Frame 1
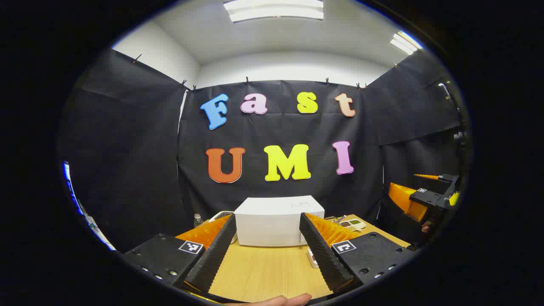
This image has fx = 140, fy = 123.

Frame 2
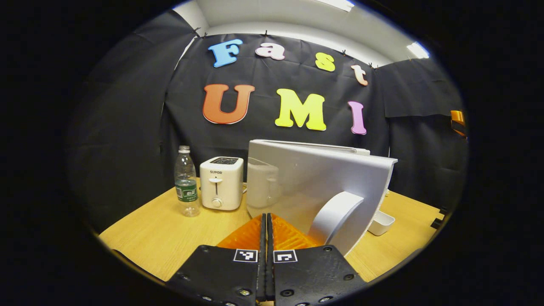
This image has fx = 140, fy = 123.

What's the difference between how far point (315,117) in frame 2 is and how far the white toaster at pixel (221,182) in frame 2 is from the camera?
Roughly 46.6 centimetres.
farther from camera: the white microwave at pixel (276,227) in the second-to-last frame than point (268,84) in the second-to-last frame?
Nope.
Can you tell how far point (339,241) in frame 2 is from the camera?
Roughly 10.0 centimetres.
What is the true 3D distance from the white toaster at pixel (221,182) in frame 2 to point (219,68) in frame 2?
Roughly 82.3 centimetres.
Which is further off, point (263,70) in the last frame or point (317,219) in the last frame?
Point (263,70) in the last frame.
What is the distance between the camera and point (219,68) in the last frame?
Roughly 67.2 centimetres.
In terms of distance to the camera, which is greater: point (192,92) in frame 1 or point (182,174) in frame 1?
Point (192,92) in frame 1.
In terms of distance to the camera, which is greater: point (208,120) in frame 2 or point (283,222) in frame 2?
Point (208,120) in frame 2.
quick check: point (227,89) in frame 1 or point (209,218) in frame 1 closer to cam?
Point (209,218) in frame 1.
